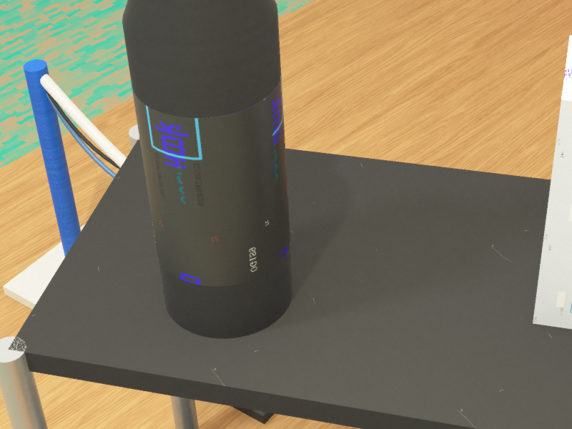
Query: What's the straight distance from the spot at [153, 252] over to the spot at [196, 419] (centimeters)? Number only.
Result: 33
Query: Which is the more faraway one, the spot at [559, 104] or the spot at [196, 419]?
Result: spot at [559, 104]
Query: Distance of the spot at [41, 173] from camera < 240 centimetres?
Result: Yes.
